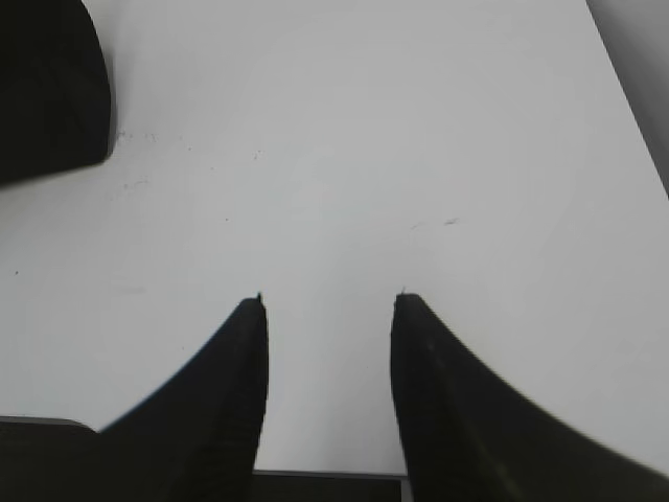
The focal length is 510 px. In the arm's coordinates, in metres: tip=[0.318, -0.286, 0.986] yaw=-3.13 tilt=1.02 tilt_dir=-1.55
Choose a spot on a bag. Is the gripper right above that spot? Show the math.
Bag: pixel (47, 85)
Spot straight below the gripper: (331, 475)
Gap right in the picture ≈ -0.178 m
Gap up in the picture ≈ 0.219 m
Picture right, in the arm's axes = (cos(yaw), sin(yaw)) = (cos(-3.13), sin(-3.13)) = (-1.000, -0.012)
Picture up, in the arm's axes = (-sin(yaw), cos(yaw)) = (0.012, -1.000)
Move = gap right × picture right + gap up × picture up = -0.178 × (-1.000, -0.012) + 0.219 × (0.012, -1.000) = (0.181, -0.217) m
Goal = tip + move = (0.318, -0.286) + (0.181, -0.217) = (0.499, -0.503) m
Distance to move = √(0.181² + (-0.217)²) = 0.283 m
Lined up (within 0.02 m)? 0.283 ≥ 0.02, so no
